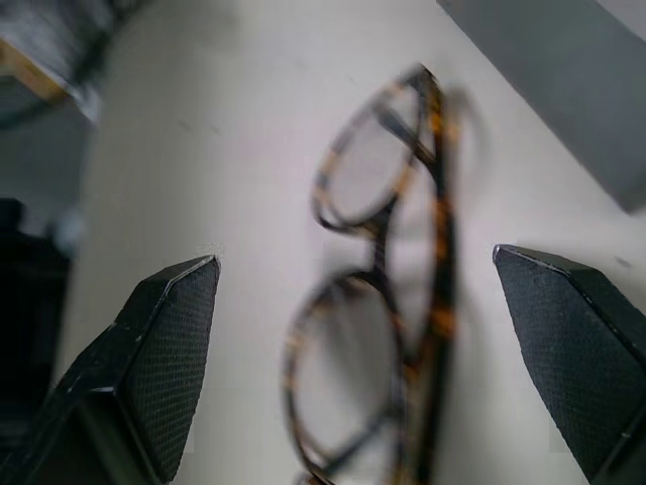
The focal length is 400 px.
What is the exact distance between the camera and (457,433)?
0.346 ft

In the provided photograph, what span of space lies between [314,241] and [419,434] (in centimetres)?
7.3

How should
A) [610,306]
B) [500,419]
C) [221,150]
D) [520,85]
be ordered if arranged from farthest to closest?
[221,150]
[520,85]
[500,419]
[610,306]

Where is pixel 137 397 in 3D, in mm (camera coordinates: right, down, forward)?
(-27, 23, 61)

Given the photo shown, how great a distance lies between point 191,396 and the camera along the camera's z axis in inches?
3.15

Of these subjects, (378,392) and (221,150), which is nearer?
(378,392)

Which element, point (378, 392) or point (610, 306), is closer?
point (610, 306)

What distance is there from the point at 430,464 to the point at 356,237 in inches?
2.87

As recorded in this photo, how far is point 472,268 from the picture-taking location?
0.12 meters

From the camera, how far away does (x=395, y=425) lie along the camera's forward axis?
11.3 centimetres

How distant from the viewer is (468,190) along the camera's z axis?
5.19 inches

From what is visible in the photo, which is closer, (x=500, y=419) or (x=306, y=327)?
(x=500, y=419)

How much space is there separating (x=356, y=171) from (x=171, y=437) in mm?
112

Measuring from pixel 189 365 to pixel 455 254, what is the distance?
8.5cm

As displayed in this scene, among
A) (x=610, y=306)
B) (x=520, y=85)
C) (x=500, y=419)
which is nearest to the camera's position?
(x=610, y=306)

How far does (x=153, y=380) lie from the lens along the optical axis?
2.57 inches

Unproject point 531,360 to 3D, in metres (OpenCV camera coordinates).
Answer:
(0.046, 0.025, 0.086)

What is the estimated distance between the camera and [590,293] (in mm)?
69

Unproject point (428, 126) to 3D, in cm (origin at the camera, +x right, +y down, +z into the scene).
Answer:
(3.9, -4.1, 14.2)

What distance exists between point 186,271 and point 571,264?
3.08 inches

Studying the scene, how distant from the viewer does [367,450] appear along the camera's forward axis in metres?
0.11

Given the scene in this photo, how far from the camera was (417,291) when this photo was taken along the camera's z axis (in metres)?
0.13
